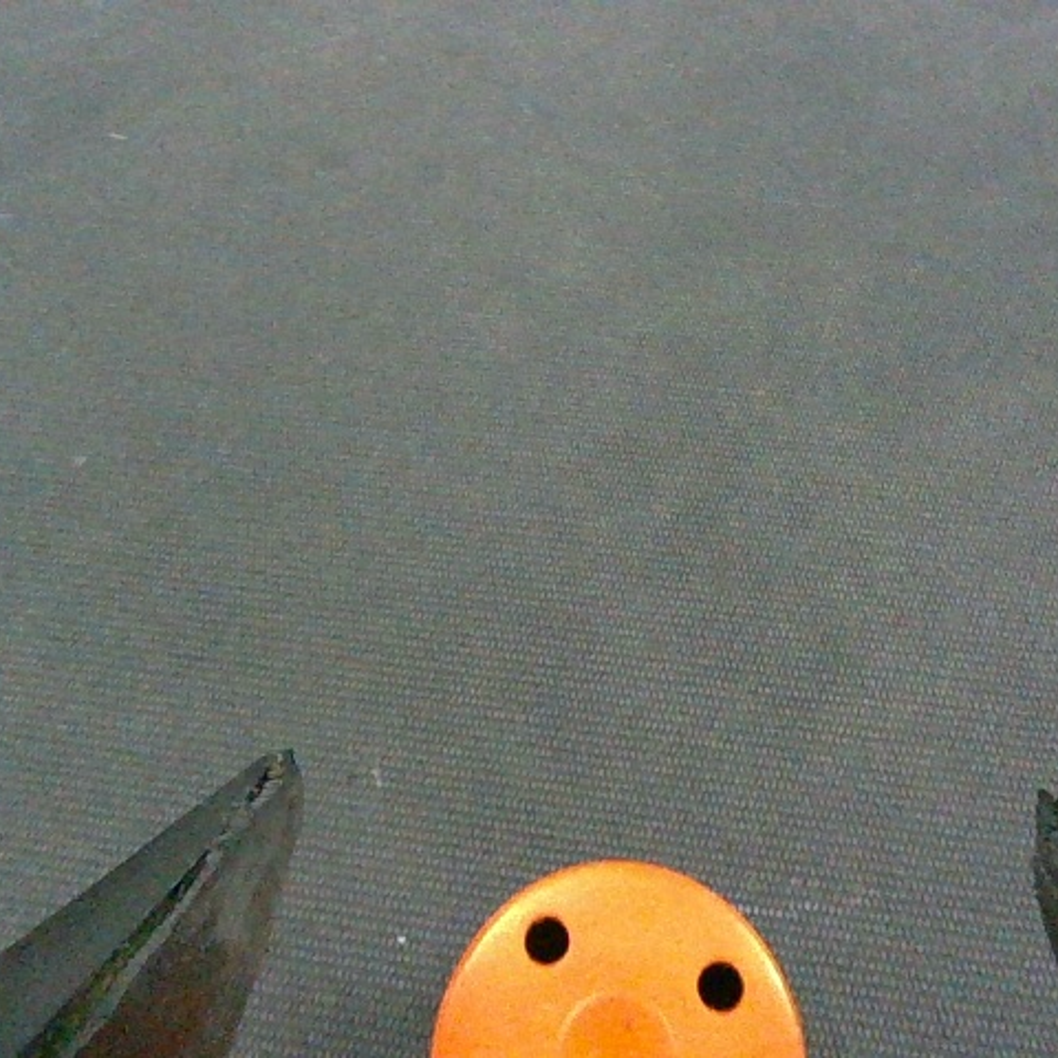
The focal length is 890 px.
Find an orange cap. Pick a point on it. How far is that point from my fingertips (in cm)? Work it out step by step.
Where the fingertips would meet: at (661, 751), depth: about 10.1 cm
Orange cap: at (618, 957), depth: about 10.8 cm
Ahead = object depth - fingertip depth = 10.8 - 10.1 = 0.7 cm
Right of the fingertips: about -0.5 cm
Down from the fingertips: about 2.7 cm
Distance = sqrt(ahead^2 + right^2 + down^2) = sqrt(0.7^2 + (-0.5)^2 + 2.7^2) = 2.8 cm
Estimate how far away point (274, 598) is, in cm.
22.1
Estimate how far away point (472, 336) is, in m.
0.27
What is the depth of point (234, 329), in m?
0.27
